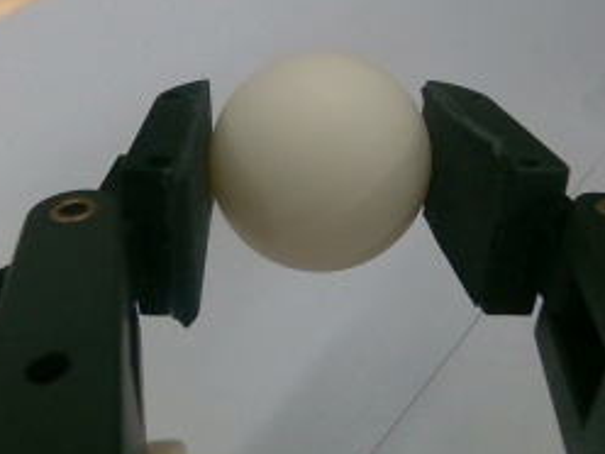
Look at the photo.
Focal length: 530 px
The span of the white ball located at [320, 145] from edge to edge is 43 mm.
